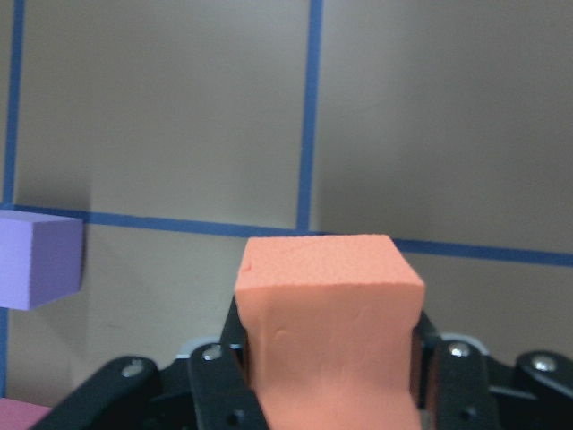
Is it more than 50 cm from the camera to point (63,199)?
no

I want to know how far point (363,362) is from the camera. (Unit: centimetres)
13.4 cm

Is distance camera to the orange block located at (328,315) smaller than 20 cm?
yes

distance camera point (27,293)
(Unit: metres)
0.279 m

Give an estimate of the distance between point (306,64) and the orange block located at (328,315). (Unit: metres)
0.230 m

